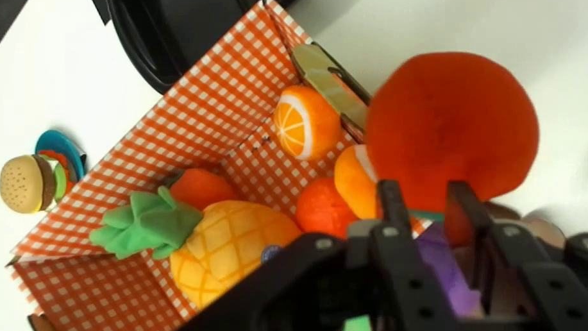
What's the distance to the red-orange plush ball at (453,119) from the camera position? ~172mm
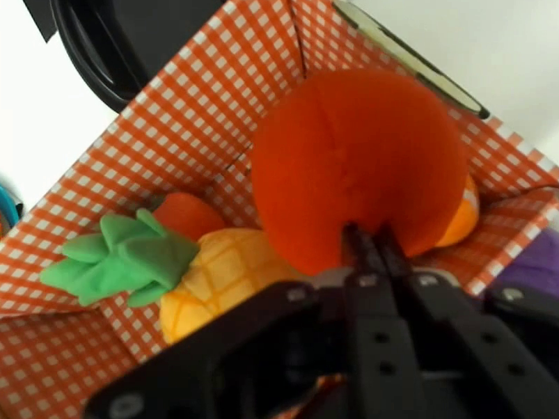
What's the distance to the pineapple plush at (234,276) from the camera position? ~239mm
